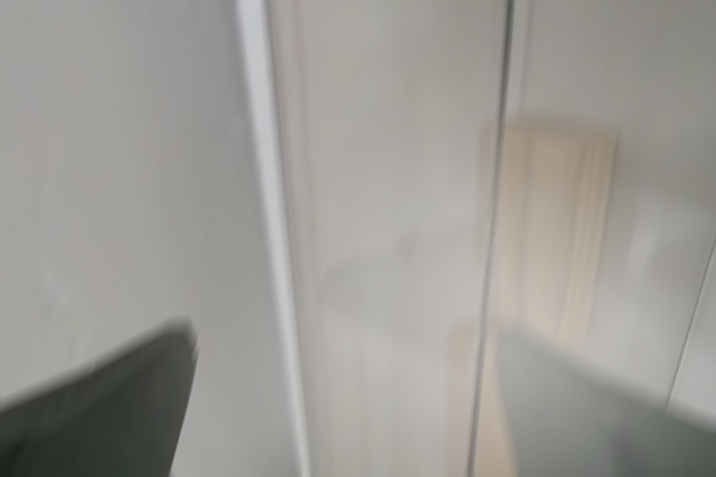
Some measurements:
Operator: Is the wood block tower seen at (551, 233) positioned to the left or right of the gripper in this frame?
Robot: right
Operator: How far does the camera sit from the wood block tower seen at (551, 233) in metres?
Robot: 0.160
